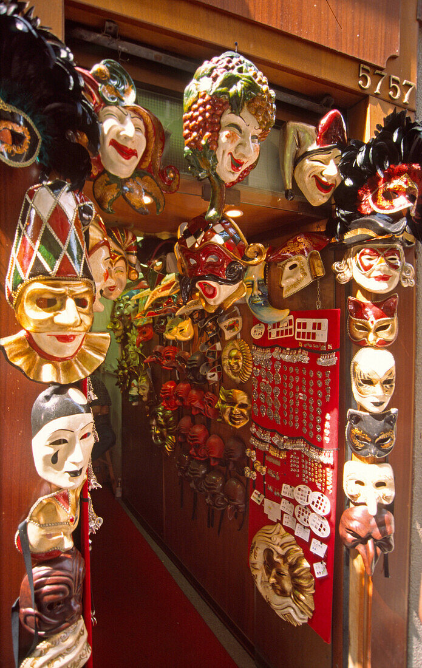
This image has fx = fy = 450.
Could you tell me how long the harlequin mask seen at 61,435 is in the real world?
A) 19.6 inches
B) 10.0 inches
B)
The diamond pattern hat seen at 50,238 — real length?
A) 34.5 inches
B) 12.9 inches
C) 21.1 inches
B)
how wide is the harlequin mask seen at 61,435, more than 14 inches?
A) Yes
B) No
B)
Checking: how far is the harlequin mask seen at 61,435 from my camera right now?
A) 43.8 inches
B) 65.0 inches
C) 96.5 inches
A)
